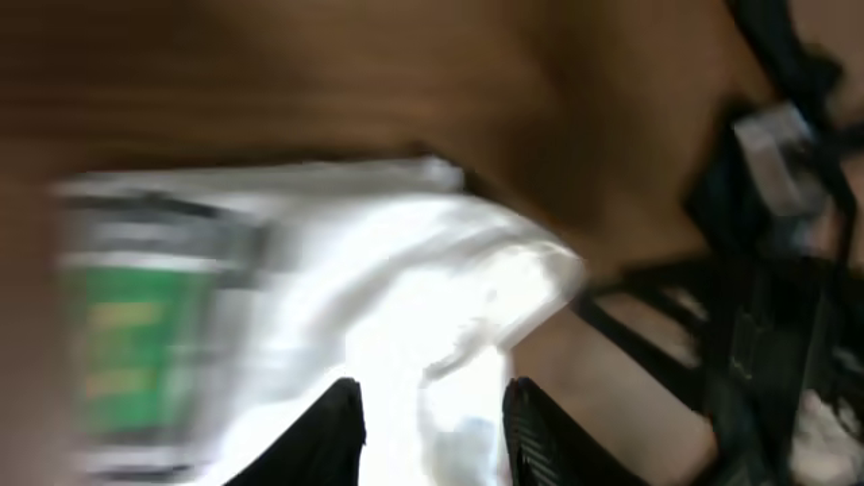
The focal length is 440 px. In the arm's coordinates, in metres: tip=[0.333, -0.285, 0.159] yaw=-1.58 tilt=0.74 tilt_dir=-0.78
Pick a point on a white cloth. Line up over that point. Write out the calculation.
White cloth: pixel (405, 270)
Going straight down, the gripper lands at: (268, 317)
Offset right in the picture ≈ 0.076 m
Offset up in the picture ≈ 0.026 m
Picture right, in the arm's axes = (cos(yaw), sin(yaw)) = (cos(-1.58), sin(-1.58)) = (-0.009, -1.000)
Picture up, in the arm's axes = (-sin(yaw), cos(yaw)) = (1.000, -0.009)
Move = offset right * picture right + offset up * picture up = 0.076 * (-0.009, -1.000) + 0.026 * (1.000, -0.009) = (0.025, -0.076) m
Target = tip + move = (0.333, -0.285) + (0.025, -0.076) = (0.358, -0.361) m
Length of the move = sqrt(0.025^2 + (-0.076)^2) = 0.080 m
Already lined up (within 0.02 m)? 0.080 >= 0.02, so no
